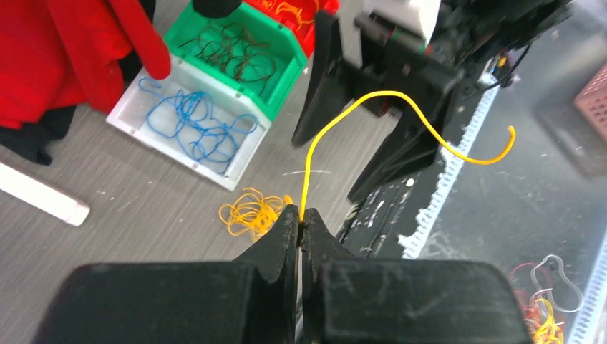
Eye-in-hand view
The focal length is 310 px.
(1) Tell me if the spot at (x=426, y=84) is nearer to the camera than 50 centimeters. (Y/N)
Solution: Y
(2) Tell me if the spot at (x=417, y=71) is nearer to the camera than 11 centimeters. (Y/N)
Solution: N
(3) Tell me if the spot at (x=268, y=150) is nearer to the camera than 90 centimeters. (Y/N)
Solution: Y
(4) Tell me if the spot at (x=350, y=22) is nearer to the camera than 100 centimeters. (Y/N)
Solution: Y
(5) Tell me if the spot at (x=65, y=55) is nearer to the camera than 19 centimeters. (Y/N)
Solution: N
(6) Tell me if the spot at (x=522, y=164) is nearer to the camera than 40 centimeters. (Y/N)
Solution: N
